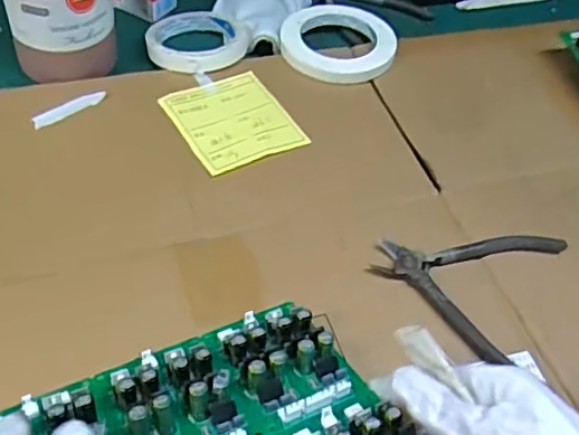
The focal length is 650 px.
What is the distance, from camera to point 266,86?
23.60 inches

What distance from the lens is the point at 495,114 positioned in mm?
605

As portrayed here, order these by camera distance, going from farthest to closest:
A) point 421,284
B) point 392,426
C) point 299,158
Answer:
1. point 299,158
2. point 421,284
3. point 392,426

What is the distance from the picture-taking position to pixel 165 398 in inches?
13.91

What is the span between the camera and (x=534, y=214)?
1.728 ft

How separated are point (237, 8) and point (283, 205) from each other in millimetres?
256

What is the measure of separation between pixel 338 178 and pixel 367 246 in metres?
0.071

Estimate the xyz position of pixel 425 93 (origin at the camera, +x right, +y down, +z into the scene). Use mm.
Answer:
(128, -117, 620)

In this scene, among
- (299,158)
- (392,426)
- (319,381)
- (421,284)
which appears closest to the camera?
(392,426)

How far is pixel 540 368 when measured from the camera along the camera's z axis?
44.3cm

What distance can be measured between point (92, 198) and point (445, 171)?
288 millimetres

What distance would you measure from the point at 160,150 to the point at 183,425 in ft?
0.817

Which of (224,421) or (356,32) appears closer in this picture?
(224,421)

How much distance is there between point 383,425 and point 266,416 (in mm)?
67

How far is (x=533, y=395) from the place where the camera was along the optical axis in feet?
1.076

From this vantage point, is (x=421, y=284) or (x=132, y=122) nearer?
(x=421, y=284)

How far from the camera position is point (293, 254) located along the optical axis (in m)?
0.485

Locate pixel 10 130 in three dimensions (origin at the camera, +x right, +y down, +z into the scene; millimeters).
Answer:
(-226, -71, 530)

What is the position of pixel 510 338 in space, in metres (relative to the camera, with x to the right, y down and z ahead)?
(0.156, 0.085, 0.465)

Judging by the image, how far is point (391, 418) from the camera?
13.92 inches

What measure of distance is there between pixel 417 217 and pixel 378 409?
0.201m

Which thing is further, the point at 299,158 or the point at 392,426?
the point at 299,158

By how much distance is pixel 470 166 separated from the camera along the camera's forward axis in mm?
556
